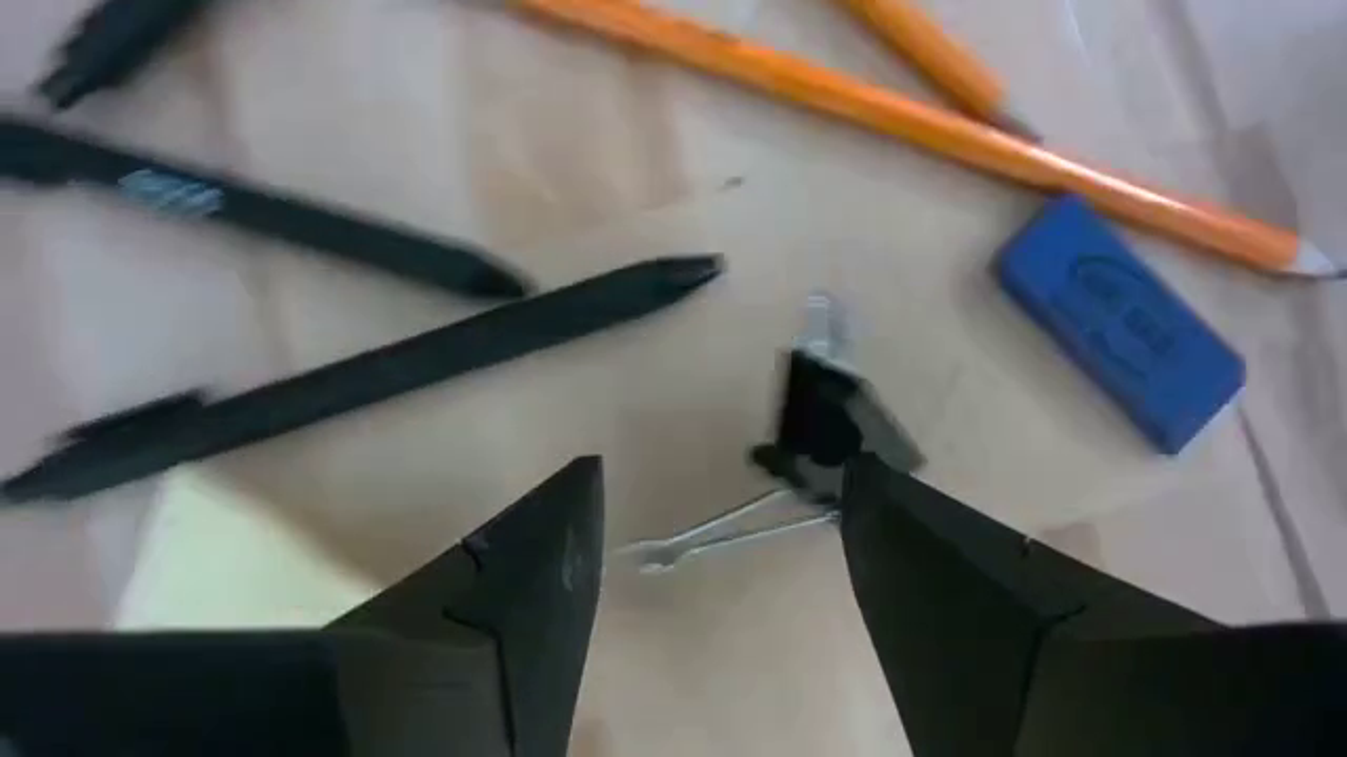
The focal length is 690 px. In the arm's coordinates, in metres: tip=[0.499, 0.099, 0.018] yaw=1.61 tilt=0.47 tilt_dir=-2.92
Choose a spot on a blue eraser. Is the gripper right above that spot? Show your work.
Blue eraser: at (1116, 318)
Where the gripper would land: (735, 484)
Gap right in the image ≈ 0.072 m
Gap up in the image ≈ 0.032 m
Image right, in the arm's axes = (cos(yaw), sin(yaw)) = (cos(1.61), sin(1.61)) = (-0.039, 0.999)
Image up, in the arm's axes = (-sin(yaw), cos(yaw)) = (-0.999, -0.039)
Move = gap right × image right + gap up × image up = 0.072 × (-0.039, 0.999) + 0.032 × (-0.999, -0.039) = (-0.035, 0.071) m
Target = tip + move = (0.499, 0.099) + (-0.035, 0.071) = (0.464, 0.170) m
Length of the move = √((-0.035)² + 0.071²) = 0.079 m
Lined up (within 0.02 m)? 0.079 ≥ 0.02, so no
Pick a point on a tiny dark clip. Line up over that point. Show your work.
Tiny dark clip: at (823, 427)
Where the gripper would land: (735, 484)
Gap right in the image ≈ 0.016 m
Gap up in the image ≈ 0.011 m
Image right, in the arm's axes = (cos(yaw), sin(yaw)) = (cos(1.61), sin(1.61)) = (-0.039, 0.999)
Image up, in the arm's axes = (-sin(yaw), cos(yaw)) = (-0.999, -0.039)
Move = gap right × image right + gap up × image up = 0.016 × (-0.039, 0.999) + 0.011 × (-0.999, -0.039) = (-0.012, 0.016) m
Target = tip + move = (0.499, 0.099) + (-0.012, 0.016) = (0.487, 0.115) m
Length of the move = √((-0.012)² + 0.016²) = 0.02000 m
Lined up before the move (within 0.02 m)? 0.02000 ≥ 0.02, so no
